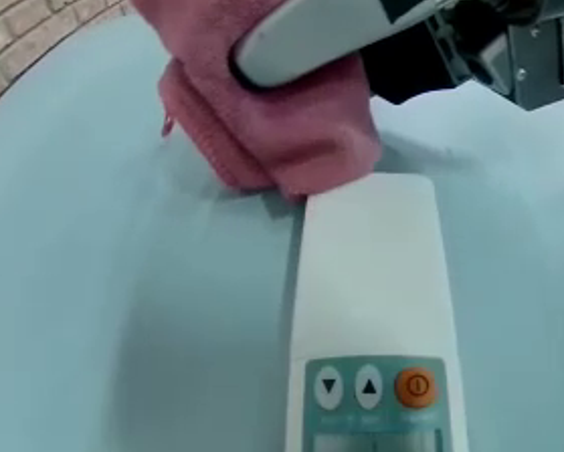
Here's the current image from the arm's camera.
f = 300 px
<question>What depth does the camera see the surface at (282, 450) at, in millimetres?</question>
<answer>86</answer>
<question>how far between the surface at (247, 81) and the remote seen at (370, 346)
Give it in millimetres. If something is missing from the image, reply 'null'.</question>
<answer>113</answer>
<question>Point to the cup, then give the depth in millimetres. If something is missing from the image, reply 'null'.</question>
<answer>null</answer>
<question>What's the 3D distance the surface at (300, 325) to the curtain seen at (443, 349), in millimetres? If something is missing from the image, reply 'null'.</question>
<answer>null</answer>
